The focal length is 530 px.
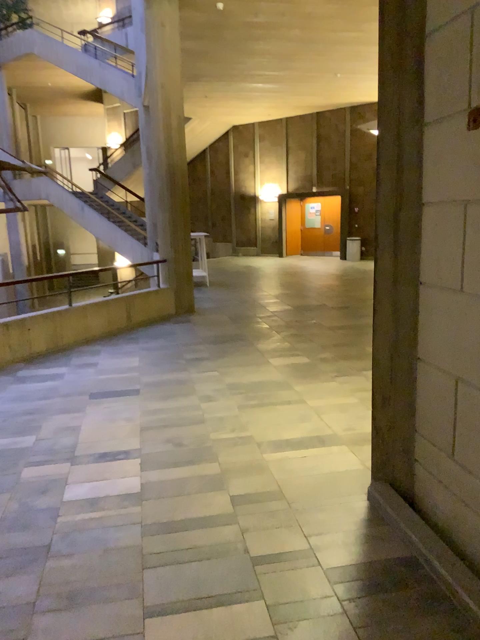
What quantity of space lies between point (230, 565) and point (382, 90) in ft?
7.98

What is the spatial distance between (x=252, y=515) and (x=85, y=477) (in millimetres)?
1133

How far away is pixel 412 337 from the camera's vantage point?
2.84 m

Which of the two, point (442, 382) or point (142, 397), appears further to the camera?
point (142, 397)

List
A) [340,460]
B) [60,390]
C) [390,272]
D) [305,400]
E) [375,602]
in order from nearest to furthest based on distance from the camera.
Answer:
[375,602]
[390,272]
[340,460]
[305,400]
[60,390]

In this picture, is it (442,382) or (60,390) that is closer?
(442,382)

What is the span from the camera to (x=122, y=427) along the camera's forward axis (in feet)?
13.4

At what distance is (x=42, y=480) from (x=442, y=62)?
317 centimetres

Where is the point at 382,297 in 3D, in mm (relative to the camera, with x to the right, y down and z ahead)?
(787, -85, 2916)

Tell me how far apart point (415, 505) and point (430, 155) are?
6.02 ft

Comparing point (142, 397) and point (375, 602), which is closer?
point (375, 602)

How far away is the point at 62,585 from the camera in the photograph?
2.35 metres

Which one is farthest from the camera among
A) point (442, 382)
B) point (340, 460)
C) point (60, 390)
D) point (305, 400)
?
point (60, 390)

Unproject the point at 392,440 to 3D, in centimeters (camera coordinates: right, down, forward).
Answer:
(87, 72, 300)

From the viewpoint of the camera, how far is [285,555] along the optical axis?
251 cm

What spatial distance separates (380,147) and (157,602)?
237 cm

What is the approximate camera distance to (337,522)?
2.76m

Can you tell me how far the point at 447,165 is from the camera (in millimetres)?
2420

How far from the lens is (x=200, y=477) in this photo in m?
3.28

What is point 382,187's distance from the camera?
278cm

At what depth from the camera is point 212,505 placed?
2965 mm

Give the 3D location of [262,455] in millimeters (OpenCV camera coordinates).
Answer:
(158, 951, 3559)

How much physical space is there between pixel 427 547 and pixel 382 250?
1.48 meters
